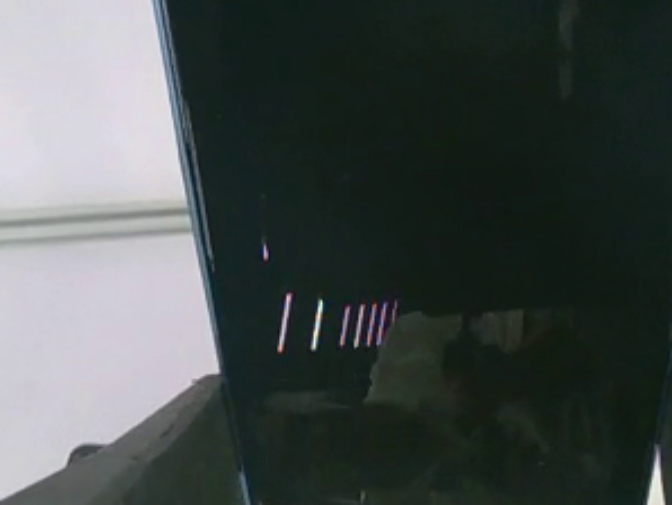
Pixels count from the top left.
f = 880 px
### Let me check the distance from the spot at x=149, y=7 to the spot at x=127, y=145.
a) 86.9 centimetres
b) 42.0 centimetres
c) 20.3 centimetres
c

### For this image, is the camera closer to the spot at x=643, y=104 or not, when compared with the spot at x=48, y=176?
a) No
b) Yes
b

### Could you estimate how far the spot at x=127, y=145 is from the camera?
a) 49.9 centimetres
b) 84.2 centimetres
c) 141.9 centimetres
b

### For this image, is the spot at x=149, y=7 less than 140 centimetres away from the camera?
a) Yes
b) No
a

